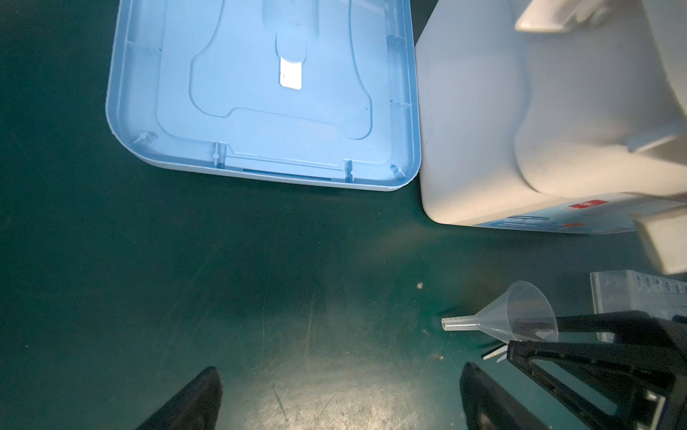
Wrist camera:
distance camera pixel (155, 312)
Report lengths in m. 0.158 m
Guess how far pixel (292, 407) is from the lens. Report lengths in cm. 17.2 cm
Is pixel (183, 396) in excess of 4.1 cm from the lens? yes
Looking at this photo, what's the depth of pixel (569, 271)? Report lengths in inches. 10.9 in
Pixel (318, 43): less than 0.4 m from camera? yes
